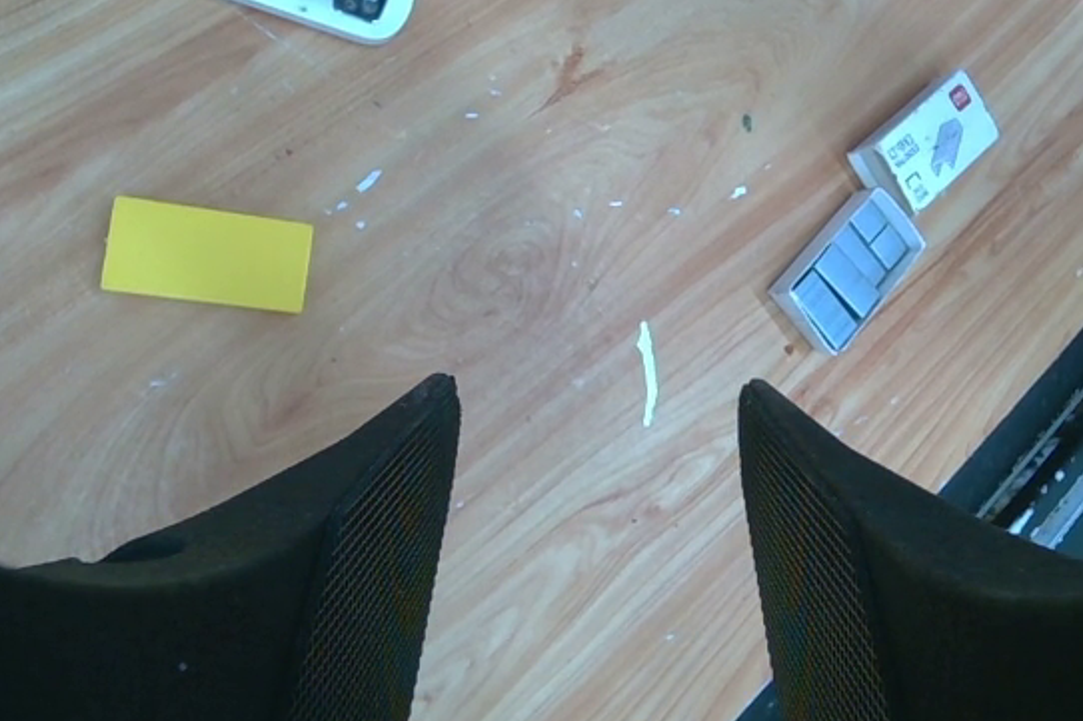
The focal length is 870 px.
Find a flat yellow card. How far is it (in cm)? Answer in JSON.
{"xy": [208, 256], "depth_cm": 22.8}
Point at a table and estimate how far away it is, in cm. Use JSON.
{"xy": [576, 56], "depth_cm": 28.4}
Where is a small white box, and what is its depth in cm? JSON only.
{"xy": [928, 142], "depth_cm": 31.3}
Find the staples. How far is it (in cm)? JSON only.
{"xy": [848, 268], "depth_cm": 30.3}
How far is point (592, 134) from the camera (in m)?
0.284
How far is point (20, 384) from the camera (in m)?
0.220
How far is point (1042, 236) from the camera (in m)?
0.353
